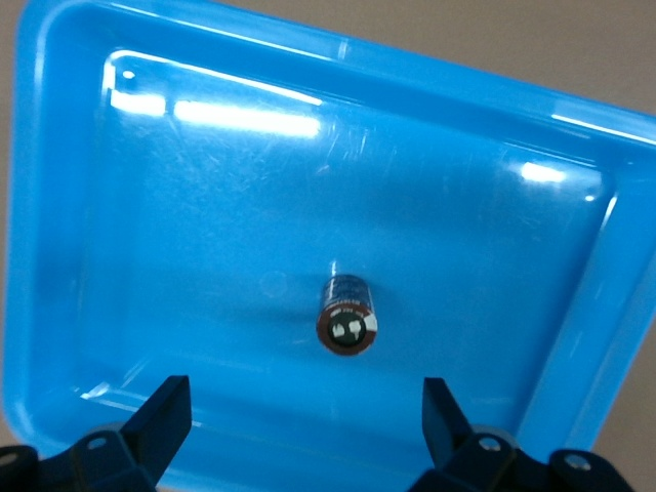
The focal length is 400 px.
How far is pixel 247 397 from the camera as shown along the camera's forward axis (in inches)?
9.91

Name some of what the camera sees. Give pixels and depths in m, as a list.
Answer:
- capacitor (347,316): 0.194 m

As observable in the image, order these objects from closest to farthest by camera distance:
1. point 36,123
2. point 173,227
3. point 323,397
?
1. point 36,123
2. point 173,227
3. point 323,397

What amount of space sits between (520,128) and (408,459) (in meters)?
0.212

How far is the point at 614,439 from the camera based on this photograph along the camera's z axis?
0.832 ft

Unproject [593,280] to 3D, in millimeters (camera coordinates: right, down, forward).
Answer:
(147, 17, 221)

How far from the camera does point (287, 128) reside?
0.212 m

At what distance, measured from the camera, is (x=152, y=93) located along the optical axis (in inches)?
8.24

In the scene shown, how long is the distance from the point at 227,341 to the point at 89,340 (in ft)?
0.284

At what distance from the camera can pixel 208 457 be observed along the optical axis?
24.4 cm

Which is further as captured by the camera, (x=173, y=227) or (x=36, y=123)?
(x=173, y=227)

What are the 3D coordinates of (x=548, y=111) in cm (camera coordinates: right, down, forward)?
(10.0, -6.4, 18.0)

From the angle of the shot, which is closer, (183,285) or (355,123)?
(355,123)

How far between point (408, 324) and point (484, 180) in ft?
0.304

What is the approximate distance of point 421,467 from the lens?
10.24 inches

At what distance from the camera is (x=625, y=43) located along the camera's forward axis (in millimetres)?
199

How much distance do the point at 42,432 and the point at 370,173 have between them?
243 millimetres

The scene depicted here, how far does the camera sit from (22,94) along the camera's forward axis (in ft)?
0.606
